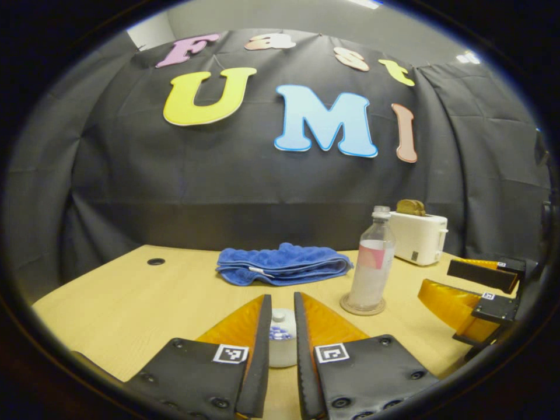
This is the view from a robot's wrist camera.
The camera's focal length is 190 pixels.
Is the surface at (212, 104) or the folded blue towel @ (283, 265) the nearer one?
the folded blue towel @ (283, 265)
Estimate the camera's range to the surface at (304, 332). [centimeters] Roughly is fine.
~8 cm
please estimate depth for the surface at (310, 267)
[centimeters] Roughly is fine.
~44 cm
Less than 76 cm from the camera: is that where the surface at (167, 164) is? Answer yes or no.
yes
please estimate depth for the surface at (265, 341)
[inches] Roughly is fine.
~3 in
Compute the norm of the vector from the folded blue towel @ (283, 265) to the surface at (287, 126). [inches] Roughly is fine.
~20 in
